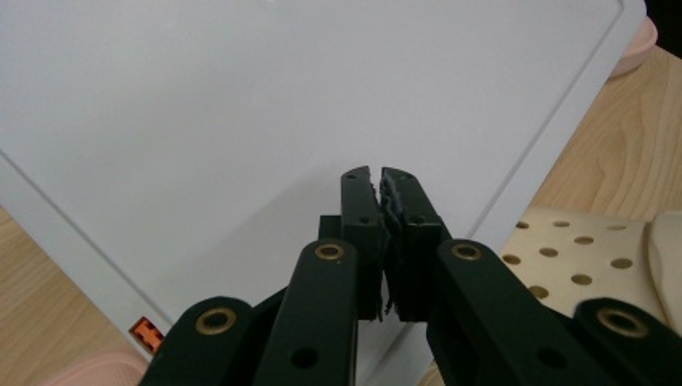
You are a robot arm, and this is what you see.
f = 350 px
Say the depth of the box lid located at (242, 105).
around 12.9 cm
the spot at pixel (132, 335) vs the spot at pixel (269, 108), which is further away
the spot at pixel (269, 108)
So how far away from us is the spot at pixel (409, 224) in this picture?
around 7.5 cm
